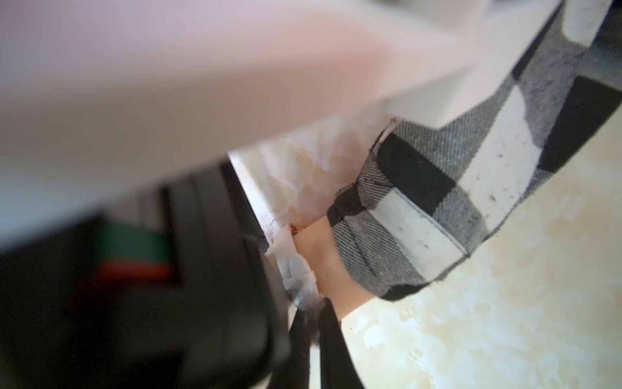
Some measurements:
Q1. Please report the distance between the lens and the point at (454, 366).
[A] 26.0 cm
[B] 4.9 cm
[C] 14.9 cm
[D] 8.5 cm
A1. C

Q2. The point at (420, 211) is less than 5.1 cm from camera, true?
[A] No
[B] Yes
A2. A

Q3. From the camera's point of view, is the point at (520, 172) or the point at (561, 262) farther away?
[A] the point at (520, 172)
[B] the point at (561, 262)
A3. B

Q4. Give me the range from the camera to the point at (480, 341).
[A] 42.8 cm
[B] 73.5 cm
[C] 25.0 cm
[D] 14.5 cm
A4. D

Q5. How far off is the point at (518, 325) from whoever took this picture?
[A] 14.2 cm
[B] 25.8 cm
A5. A

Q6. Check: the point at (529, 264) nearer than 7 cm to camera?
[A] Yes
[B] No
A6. B

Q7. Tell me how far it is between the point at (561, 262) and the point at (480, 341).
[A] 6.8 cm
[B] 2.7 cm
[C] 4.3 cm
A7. A

